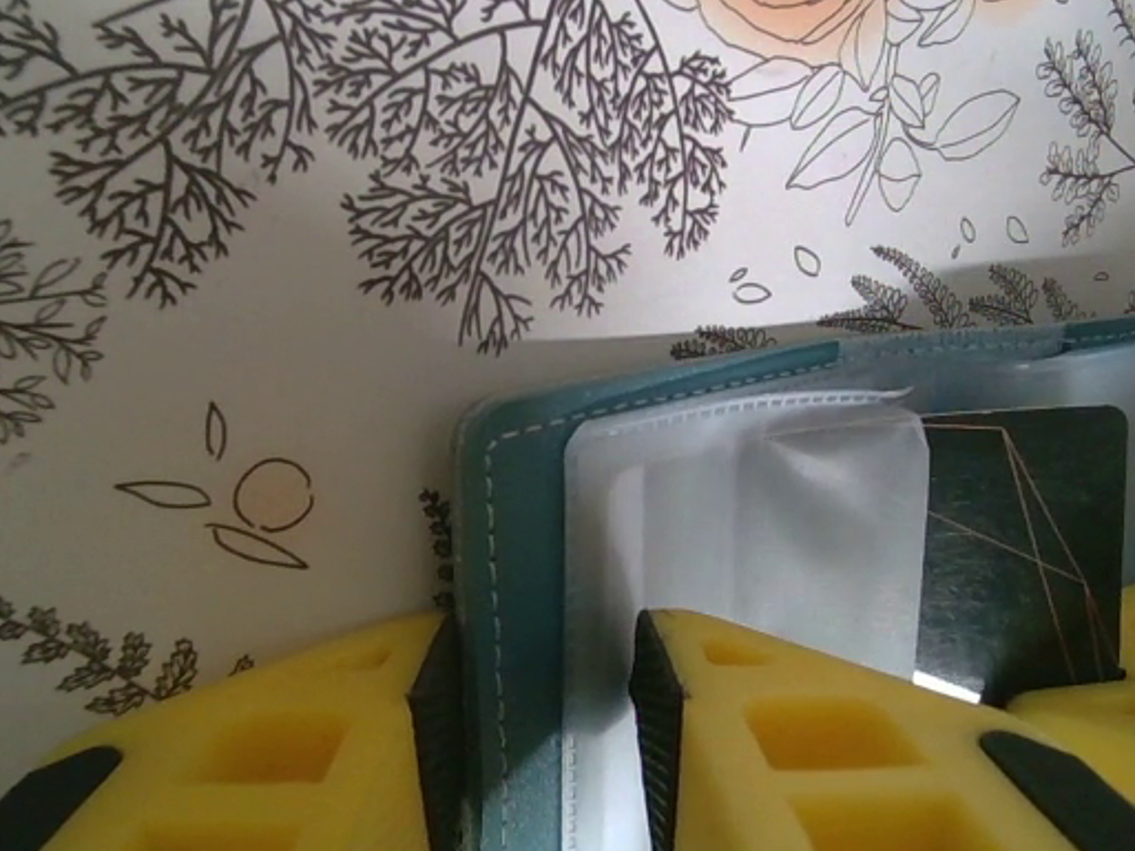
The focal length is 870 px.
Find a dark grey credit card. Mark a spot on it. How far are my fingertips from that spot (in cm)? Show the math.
Where the fingertips would meet: at (548, 648), depth ≈ 9.4 cm
Dark grey credit card: at (1023, 542), depth ≈ 11.8 cm
Forward = object depth - fingertip depth = 11.8 - 9.4 = 2.4 cm
Right of the fingertips ≈ 6.6 cm
Down from the fingertips ≈ -0.5 cm
Distance = sqrt(forward^2 + right^2 + down^2) = sqrt(2.4^2 + 6.6^2 + (-0.5)^2) = 7.0 cm
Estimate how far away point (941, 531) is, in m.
0.115
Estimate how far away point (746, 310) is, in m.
0.108
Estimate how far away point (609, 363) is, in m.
0.098
